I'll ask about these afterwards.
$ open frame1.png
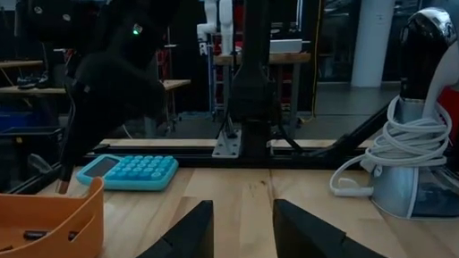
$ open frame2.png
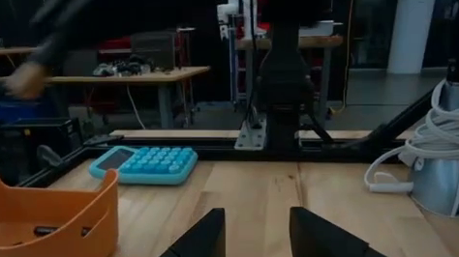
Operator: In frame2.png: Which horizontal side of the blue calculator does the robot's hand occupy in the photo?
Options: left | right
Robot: right
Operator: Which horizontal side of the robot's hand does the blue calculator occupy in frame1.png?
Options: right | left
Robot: left
